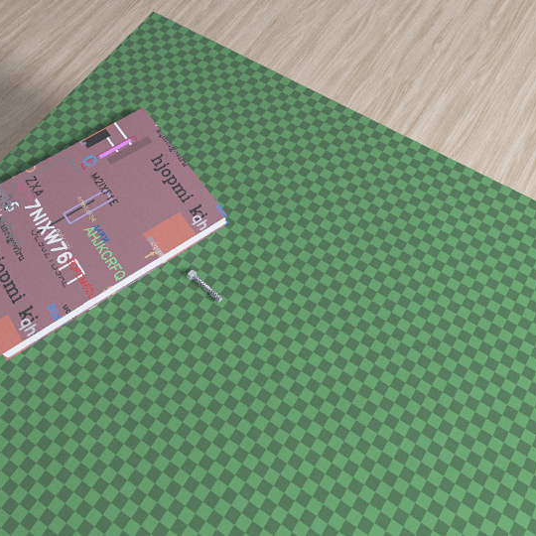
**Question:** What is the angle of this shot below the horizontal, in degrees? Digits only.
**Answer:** 66

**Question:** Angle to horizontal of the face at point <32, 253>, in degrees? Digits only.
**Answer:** 0

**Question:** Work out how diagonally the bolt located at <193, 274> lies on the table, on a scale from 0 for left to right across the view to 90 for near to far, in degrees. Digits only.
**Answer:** 42

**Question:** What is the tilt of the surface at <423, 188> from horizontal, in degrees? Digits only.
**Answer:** 0

